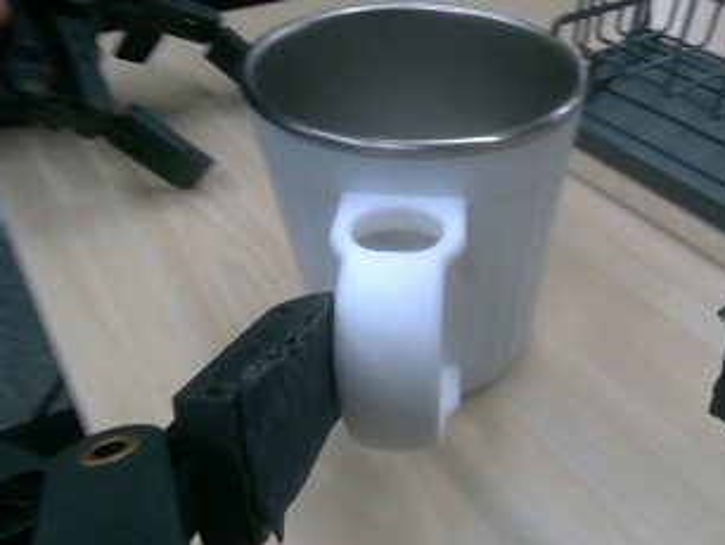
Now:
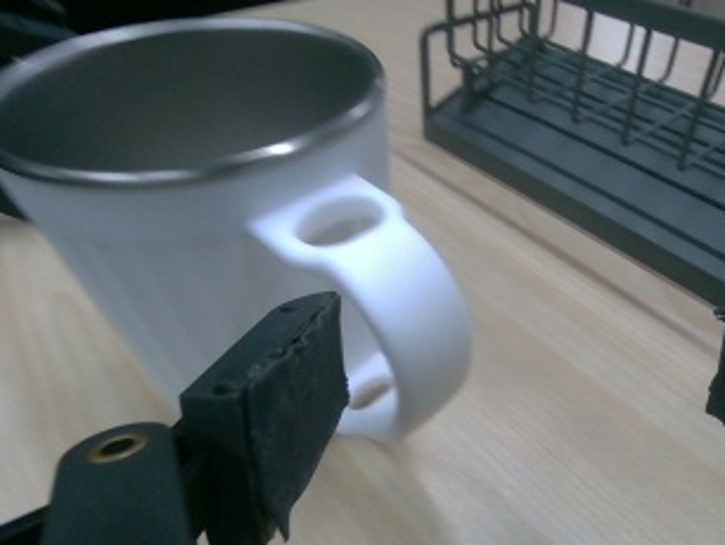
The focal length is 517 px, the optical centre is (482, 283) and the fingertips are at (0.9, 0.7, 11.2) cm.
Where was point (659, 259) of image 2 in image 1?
out of view
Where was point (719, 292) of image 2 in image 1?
out of view
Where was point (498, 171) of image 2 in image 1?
[619, 162]
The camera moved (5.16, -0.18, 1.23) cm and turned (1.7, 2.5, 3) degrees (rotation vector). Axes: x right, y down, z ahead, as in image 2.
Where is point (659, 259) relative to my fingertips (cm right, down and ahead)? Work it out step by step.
Match in image 1: out of view, so can't triangulate
Depth by eye: about 22.8 cm
Right of the camera = (x - centre x) * depth / focal length = (659 - 482) * 22.8 / 517 = 7.8 cm
Down from the camera = (y - centre y) * depth / focal length = (259 - 283) * 22.8 / 517 = -1.1 cm
Offset = (right, down, depth) - fingertips = (7.8, -1.1, 22.8) - (0.9, 0.7, 11.2) = (6.9, -1.8, 11.6) cm
Between the fingers? no
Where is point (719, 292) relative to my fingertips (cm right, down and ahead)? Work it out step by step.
Match in image 1: out of view, so can't triangulate
Depth by eye: about 21.4 cm
Right of the camera = (x - centre x) * depth / focal length = (719 - 482) * 21.4 / 517 = 9.8 cm
Down from the camera = (y - centre y) * depth / focal length = (292 - 283) * 21.4 / 517 = 0.4 cm
Offset = (right, down, depth) - fingertips = (9.8, 0.4, 21.4) - (0.9, 0.7, 11.2) = (8.9, -0.3, 10.2) cm
Between the fingers? no
